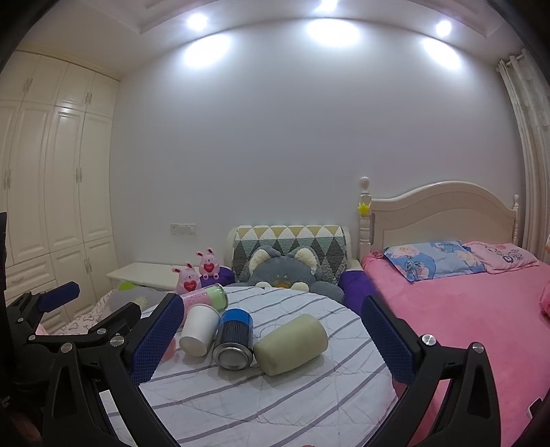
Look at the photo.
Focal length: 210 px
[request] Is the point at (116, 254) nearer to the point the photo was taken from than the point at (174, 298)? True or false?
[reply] false
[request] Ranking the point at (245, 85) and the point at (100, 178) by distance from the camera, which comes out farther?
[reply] the point at (100, 178)
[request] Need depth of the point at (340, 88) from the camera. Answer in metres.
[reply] approximately 1.10 metres
